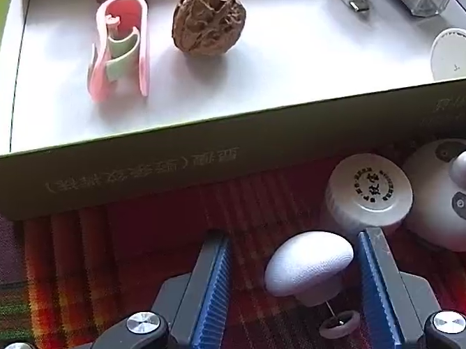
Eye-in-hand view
- If I tell someone to run a cable straight from the camera to one object, which needs more cable, the small white mushroom-shaped knob at 306,266 or the pink clip at 116,52?
- the pink clip
- Dragging both straight at the camera, does the small white mushroom-shaped knob at 306,266 reach it after the pink clip at 116,52?
- no
- Which side of the small white mushroom-shaped knob at 306,266, right or left, should a spoon go if it must sit between the small white mushroom-shaped knob at 306,266 and the pink clip at 116,52 in the picture?
- left
- Would panning the wrist camera slightly left bring the pink clip at 116,52 nearer the image centre?
- yes
- Would taping a card over the right half of the image leave the small white mushroom-shaped knob at 306,266 mostly uncovered?
- no
